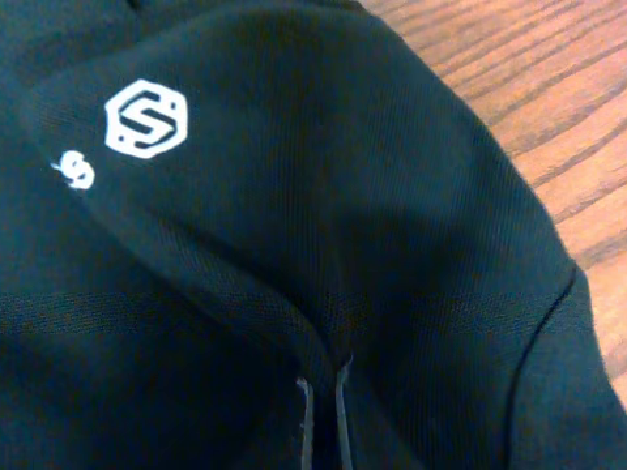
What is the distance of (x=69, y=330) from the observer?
0.10 meters

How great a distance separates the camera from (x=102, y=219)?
0.11m

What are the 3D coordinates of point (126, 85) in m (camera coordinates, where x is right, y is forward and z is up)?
(-0.053, 0.121, 0.043)

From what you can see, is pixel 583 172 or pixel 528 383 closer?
pixel 528 383

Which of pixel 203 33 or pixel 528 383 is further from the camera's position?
pixel 203 33

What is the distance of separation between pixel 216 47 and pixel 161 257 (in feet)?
0.21

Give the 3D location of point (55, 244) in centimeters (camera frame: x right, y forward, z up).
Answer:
(-6.8, 11.2, -0.3)

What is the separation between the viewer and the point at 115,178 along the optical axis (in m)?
0.12

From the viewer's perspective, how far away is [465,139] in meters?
0.12

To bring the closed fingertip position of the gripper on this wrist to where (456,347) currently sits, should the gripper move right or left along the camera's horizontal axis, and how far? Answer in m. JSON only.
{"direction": "right", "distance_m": 0.034}

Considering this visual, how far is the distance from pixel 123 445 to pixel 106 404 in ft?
0.03

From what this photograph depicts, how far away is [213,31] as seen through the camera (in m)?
0.12

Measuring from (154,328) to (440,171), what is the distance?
0.09m

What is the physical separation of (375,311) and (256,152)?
5.4 centimetres

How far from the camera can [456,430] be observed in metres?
0.10

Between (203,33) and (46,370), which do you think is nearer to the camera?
(46,370)

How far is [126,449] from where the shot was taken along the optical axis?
0.324ft

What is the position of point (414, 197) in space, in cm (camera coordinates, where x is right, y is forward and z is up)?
(2.9, 11.9, 1.0)

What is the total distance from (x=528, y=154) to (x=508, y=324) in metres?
0.05

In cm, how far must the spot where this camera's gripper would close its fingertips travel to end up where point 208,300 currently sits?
3.6

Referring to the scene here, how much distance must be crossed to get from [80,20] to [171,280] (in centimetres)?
8.8

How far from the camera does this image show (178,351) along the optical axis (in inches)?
4.15

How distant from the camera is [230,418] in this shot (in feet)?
0.33

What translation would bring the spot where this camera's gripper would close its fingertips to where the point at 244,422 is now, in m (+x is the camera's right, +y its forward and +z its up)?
(-0.018, 0.006, -0.010)

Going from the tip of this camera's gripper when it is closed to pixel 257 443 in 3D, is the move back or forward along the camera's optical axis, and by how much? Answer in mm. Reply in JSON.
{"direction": "back", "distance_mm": 36}
